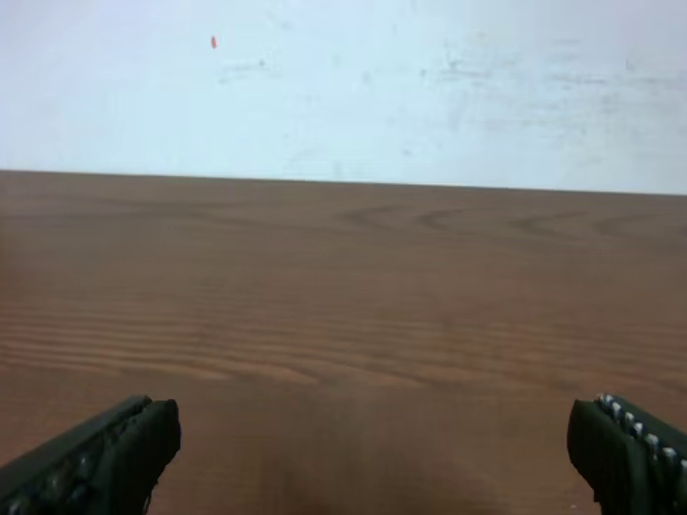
Any idea how far point [673, 40] is from point [335, 349]? Report lengths in centimetres. Return JSON.
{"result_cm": 51.1}
Between point [641, 55] and point [95, 368], what's the distance? Report lengths in centimetres. Return JSON.
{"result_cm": 62.3}
Tell me how far into the scene point [95, 368] sits, measured from the camera. Report lengths in centimetres. Return JSON.
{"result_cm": 33.7}
Would point [311, 478] be more than 48 centimetres from the camera in this shot? Return JSON.
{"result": false}
Calculate the distance from point [199, 411] to point [311, 478]. Report lengths in centimetres. Return JSON.
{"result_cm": 8.8}
